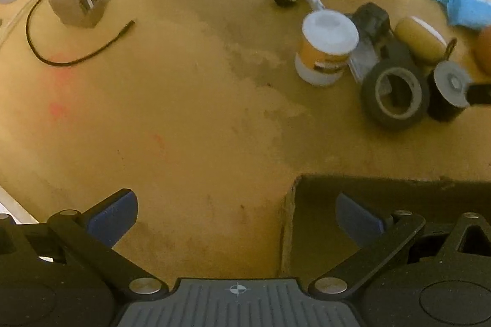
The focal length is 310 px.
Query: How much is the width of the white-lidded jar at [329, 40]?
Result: approximately 2 inches
